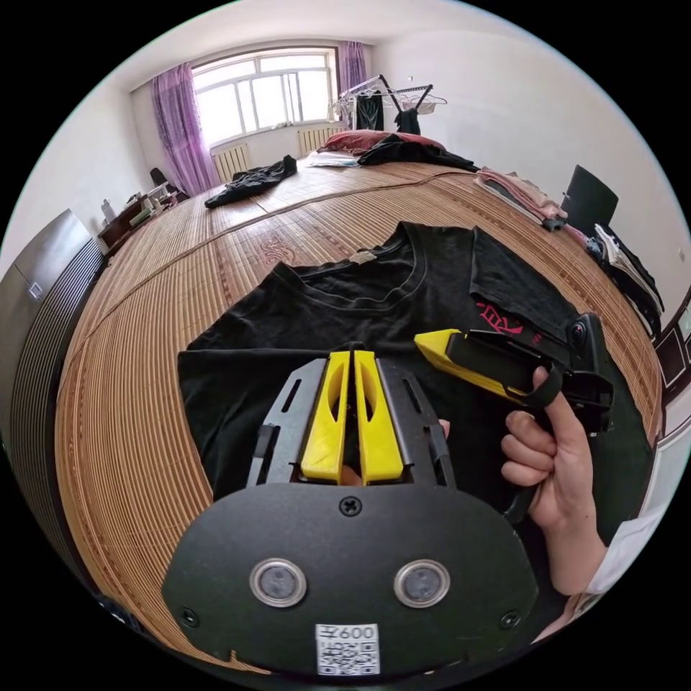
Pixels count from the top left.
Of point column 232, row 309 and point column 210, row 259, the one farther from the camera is point column 210, row 259.
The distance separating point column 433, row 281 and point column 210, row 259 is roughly 54.2 cm.
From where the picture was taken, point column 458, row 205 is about 56.7 cm away.
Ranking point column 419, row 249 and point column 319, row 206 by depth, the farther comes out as point column 319, row 206.
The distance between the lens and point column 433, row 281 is 34.7 cm.
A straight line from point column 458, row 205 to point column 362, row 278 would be 59.4 cm long.
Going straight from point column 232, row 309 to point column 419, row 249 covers 39.2 cm.
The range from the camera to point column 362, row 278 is 35.4 cm.
